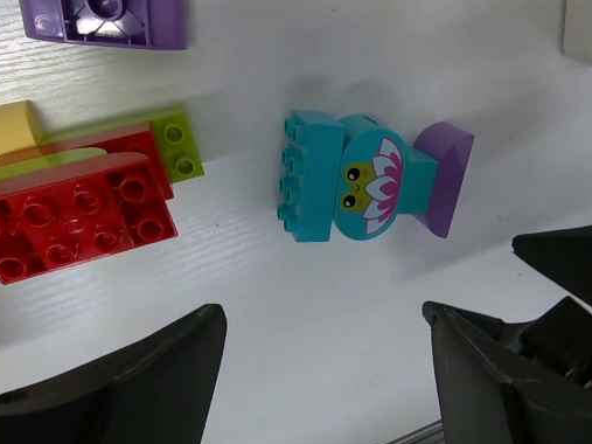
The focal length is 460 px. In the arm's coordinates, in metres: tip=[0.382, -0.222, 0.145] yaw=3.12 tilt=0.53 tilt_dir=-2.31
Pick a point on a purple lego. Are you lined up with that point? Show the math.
Purple lego: pixel (92, 13)
Where the gripper would land: (248, 192)
Offset right in the picture ≈ -0.058 m
Offset up in the picture ≈ 0.089 m
Picture right, in the arm's axes = (cos(yaw), sin(yaw)) = (cos(3.12), sin(3.12)) = (-1.000, 0.022)
Picture up, in the arm's axes = (-sin(yaw), cos(yaw)) = (-0.022, -1.000)
Move = offset right × picture right + offset up × picture up = -0.058 × (-1.000, 0.022) + 0.089 × (-0.022, -1.000) = (0.056, -0.090) m
New position = tip + move = (0.382, -0.222) + (0.056, -0.090) = (0.438, -0.312) m
Length of the move = √(0.056² + (-0.090)²) = 0.106 m
Lined up (within 0.02 m)? 0.106 ≥ 0.02, so no
